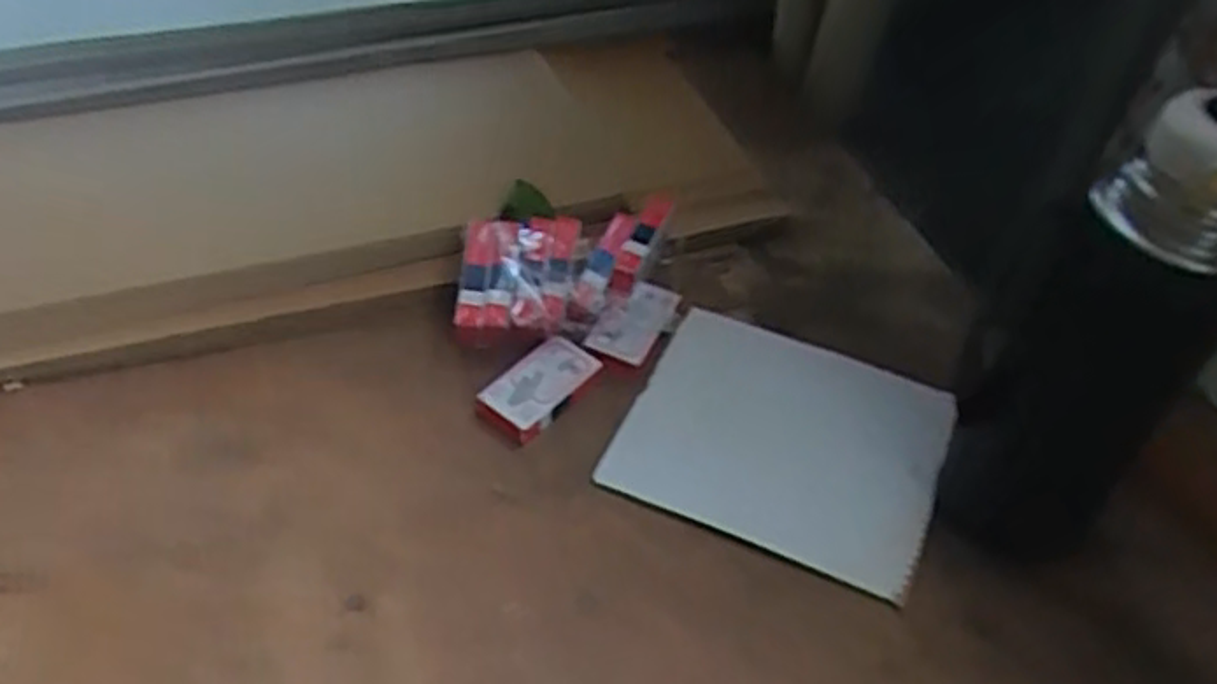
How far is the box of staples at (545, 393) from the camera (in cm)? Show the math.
Edges: (577, 345), (496, 427)
Real size ≈ 6.7 cm
Apparent size = √((577 - 496)² + (427 - 345)²) = 115 px
Focal length ≈ 1000 px
Distance = focal length · real size / apparent size = 1000 · 6.7 / 115 = 58.3 cm
